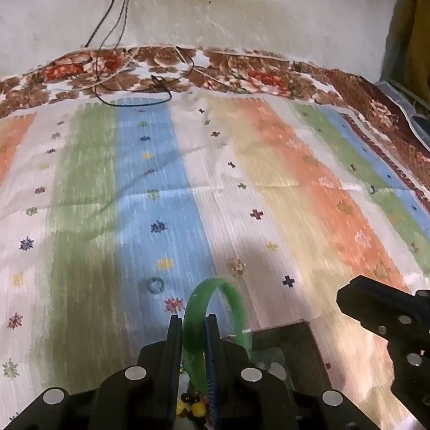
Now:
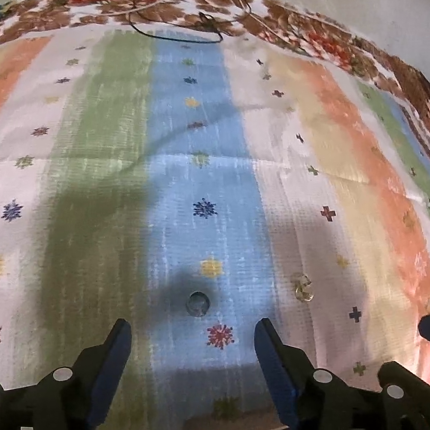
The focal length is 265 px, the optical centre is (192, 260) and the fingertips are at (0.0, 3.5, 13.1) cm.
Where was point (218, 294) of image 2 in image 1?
[171, 279]
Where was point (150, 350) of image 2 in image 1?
[124, 318]
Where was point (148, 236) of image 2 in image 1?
[120, 250]
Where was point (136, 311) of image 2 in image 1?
[114, 295]
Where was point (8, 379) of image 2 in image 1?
[27, 348]
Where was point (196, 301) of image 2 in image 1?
[155, 285]
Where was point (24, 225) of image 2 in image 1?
[36, 252]
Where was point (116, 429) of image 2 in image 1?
[102, 373]
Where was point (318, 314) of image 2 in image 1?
[253, 285]
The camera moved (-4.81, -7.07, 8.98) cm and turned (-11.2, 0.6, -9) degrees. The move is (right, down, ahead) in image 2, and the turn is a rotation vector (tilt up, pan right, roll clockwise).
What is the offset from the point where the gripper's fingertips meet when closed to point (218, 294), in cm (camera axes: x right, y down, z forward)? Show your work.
Same point in image 1: (171, 279)
Lens distortion: small
Corrected for the turn = (171, 279) rotated by (11.2, -0.6, 9) degrees = (169, 223)
Shift in y = 223 − 294 = -71 px
Pixels from centre = 223 − 260 = -37 px
Depth = (focal length × move down − pixels from centre × move ahead) / shift = (265 × (-7.07) − (-37) × 8.98) / (-71) = (-1873.55 − (-332.26)) / (-71) = -1541.29 / (-71) = 21.7 cm
Right of the camera = (x − centre x) × depth / focal length = (218 − 192) × 21.7 / 265 = 2.1 cm
Down from the camera = (y − centre y) × depth / focal length = (294 − 260) × 21.7 / 265 = 2.8 cm
Offset = (right, down, depth) − fingertips = (2.1, 2.8, 21.7) − (0.0, 3.5, 13.1) = (2.1, -0.7, 8.6) cm
Between the fingers? no
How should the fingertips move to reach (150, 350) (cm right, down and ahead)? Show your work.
Same point in image 1: (124, 318)
Lens distortion: small
Corrected for the turn = (124, 318) rotated by (11.2, -0.6, 9) degrees = (118, 254)
Shift in y = 254 − 350 = -96 px
Pixels from centre = 254 − 260 = -6 px
Depth = (focal length × move down − pixels from centre × move ahead) / shift = (265 × (-7.07) − (-6) × 8.98) / (-96) = (-1873.55 − (-53.88)) / (-96) = -1819.67 / (-96) = 19.0 cm
Right of the camera ≈ -3.2 cm
Down from the camera ≈ 6.9 cm
Offset = (right, down, depth) − fingertips = (-3.2, 6.9, 19.0) − (0.0, 3.5, 13.1) = (-3.2, 3.4, 5.9) cm
Between the fingers? no
